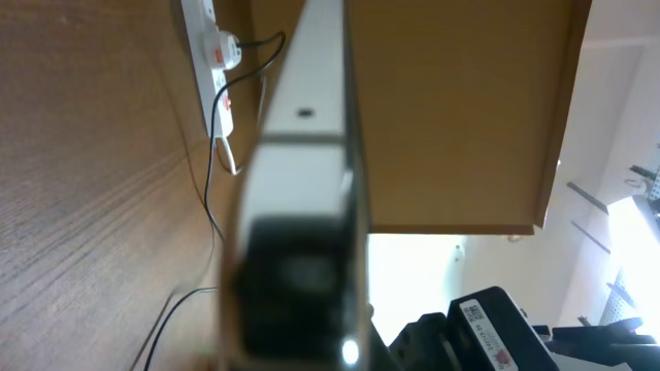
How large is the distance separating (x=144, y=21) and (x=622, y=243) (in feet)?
8.584

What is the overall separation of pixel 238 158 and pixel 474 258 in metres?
2.557

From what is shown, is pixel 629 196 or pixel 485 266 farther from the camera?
pixel 485 266

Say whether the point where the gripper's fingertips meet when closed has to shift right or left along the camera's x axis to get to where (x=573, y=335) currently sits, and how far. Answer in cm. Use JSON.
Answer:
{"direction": "right", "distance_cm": 18.1}

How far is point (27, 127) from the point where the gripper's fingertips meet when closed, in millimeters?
247

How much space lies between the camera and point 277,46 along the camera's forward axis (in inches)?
33.10

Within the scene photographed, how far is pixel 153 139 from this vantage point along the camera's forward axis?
1.191ft

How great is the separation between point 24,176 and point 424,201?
2.965 feet

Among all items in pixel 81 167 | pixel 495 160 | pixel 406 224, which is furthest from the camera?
pixel 406 224

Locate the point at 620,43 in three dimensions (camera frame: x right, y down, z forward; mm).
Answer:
(1680, -827, 1921)

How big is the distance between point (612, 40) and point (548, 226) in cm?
131.4

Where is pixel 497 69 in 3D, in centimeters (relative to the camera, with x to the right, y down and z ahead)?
(40.4, -28.3, 80.4)

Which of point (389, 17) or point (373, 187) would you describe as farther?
point (373, 187)

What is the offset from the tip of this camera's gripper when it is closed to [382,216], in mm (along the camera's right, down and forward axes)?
(158, 59, 924)

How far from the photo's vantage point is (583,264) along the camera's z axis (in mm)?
2650

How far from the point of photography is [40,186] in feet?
0.745

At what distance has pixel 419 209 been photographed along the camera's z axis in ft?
3.273

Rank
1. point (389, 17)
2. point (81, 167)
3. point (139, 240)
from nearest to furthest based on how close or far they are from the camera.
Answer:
point (81, 167) < point (139, 240) < point (389, 17)

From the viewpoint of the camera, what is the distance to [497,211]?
97.6 centimetres

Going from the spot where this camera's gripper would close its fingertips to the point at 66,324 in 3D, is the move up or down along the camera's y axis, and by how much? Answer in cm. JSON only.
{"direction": "down", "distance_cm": 6.7}

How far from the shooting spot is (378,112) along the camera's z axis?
0.878 m

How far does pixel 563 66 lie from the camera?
0.789 meters

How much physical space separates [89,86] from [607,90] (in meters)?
2.659

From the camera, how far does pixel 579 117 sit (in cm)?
214.9

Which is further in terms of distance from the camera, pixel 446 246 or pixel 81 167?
pixel 446 246

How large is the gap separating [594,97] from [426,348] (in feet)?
8.396

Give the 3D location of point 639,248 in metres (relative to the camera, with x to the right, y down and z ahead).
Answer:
(1.748, 0.353, 1.872)
